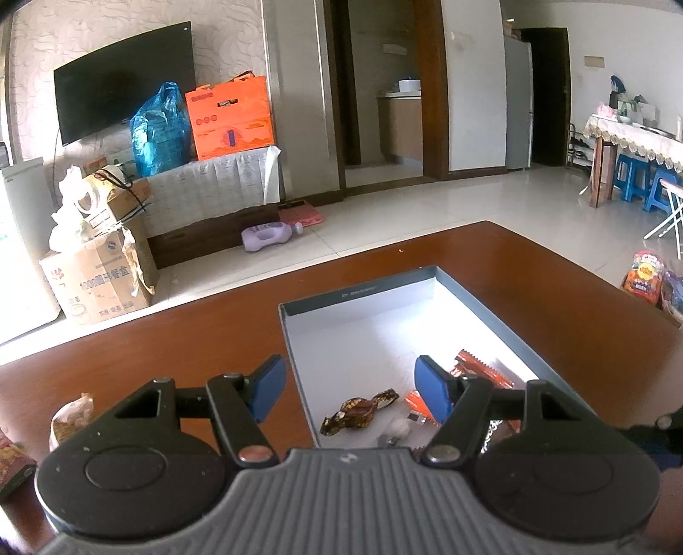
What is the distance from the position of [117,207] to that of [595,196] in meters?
3.182

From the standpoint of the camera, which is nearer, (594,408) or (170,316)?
(594,408)

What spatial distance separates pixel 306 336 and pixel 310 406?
83 mm

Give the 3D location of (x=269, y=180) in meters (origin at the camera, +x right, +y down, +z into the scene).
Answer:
(-0.411, -0.529, 1.548)

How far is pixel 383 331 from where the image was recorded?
0.307 meters

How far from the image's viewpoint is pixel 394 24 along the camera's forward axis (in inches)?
109.70

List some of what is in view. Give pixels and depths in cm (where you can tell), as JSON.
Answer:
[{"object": "dark curved television", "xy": [124, 81], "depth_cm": 119.7}, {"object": "cloth-covered low cabinet", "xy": [217, 183], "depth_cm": 145.8}, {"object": "blue plastic bag", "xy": [159, 127], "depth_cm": 123.9}, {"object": "orange cardboard box", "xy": [230, 113], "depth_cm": 132.2}, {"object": "lace-draped table", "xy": [636, 136]}]

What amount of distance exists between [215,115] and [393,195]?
137.4 centimetres

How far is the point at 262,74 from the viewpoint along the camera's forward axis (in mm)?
1634

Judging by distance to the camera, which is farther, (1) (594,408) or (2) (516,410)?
(1) (594,408)

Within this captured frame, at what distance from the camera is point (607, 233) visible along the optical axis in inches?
64.53

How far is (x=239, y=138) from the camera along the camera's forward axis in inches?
55.71

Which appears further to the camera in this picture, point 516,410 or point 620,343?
point 620,343

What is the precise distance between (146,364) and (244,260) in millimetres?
1260

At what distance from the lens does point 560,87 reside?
306.1cm

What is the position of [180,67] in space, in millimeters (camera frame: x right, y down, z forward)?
(-971, -1242, 1324)

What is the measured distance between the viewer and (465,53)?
2116 millimetres

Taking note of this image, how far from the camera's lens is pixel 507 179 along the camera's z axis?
2.716m
